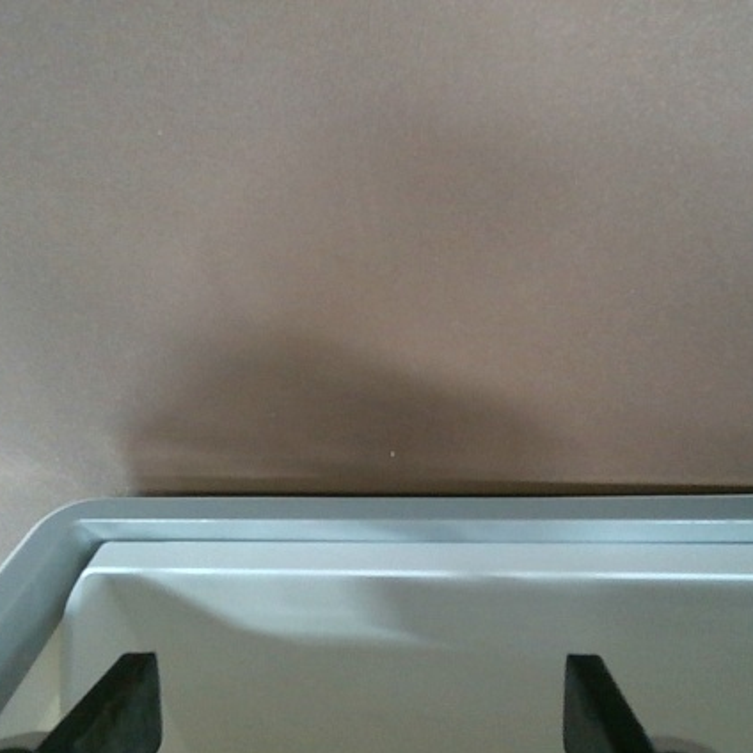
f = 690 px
the drawer located at (526, 677) horizontal side vs hand = Right
the drawer located at (526, 677) distance from viewpoint = 20.4 centimetres
